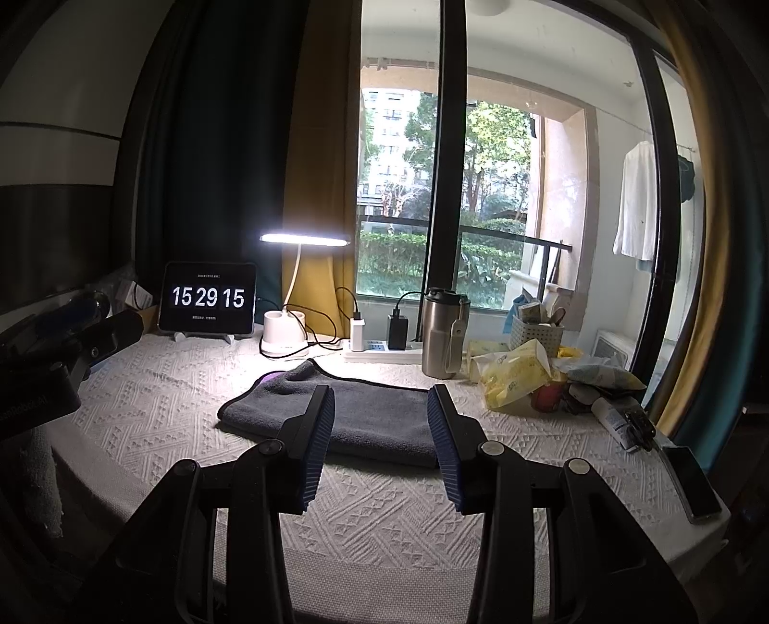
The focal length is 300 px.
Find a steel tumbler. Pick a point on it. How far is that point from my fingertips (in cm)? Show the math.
Where the fingertips would meet: at (382, 395), depth ≈ 12.9 cm
Steel tumbler: at (442, 333), depth ≈ 53.8 cm
Forward = object depth − fingertip depth = 53.8 − 12.9 = 40.9 cm
Right of the fingertips ≈ 11.5 cm
Down from the fingertips ≈ 0.0 cm
Straight-line distance = √(forward² + right² + down²) = √(40.9² + 11.5² + 0.0²) = 42.5 cm
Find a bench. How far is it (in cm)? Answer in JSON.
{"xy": [385, 518], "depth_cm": 24.1}
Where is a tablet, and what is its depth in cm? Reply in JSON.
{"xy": [208, 298], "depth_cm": 62.5}
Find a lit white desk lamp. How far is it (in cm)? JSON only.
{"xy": [288, 331], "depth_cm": 63.0}
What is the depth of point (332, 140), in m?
0.541
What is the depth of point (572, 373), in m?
0.427
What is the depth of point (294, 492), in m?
0.070
